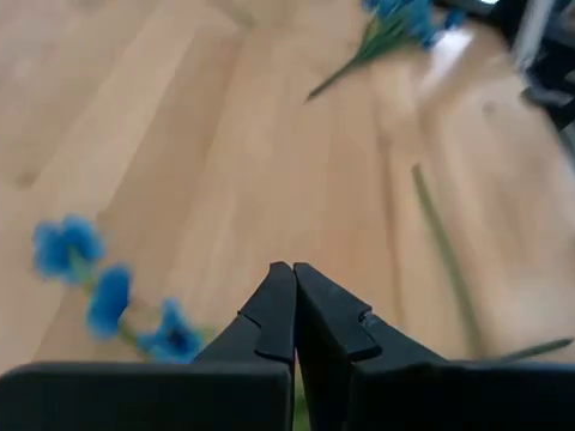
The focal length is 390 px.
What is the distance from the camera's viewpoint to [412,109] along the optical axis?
1.386ft

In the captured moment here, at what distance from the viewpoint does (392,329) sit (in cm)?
7.0

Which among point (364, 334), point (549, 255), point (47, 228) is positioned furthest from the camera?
point (549, 255)

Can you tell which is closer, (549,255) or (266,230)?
(266,230)

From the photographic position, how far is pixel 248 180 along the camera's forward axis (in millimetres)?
281

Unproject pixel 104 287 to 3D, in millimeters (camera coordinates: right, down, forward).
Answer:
(-81, 32, 165)

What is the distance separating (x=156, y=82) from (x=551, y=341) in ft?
1.162

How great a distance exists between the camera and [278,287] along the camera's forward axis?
0.086 metres

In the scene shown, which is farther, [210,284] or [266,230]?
[266,230]

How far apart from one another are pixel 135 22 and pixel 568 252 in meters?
0.445

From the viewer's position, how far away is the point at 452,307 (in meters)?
0.270

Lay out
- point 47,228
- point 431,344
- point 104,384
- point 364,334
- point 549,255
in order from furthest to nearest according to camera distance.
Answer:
1. point 549,255
2. point 431,344
3. point 47,228
4. point 364,334
5. point 104,384

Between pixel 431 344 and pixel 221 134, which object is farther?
pixel 221 134

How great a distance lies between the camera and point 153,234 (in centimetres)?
22.9

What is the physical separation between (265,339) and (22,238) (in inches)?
7.74

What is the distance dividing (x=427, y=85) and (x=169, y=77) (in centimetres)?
30.0

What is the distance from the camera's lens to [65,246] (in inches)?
7.86

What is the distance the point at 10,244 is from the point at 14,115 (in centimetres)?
10.6

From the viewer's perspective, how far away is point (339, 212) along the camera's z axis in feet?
0.953

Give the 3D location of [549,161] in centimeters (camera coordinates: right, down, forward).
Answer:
(28.3, -5.9, 44.5)

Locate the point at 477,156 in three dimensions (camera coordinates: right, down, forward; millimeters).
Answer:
(188, -59, 403)

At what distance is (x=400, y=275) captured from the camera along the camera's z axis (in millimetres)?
272

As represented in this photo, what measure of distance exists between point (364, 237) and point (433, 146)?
0.159 m
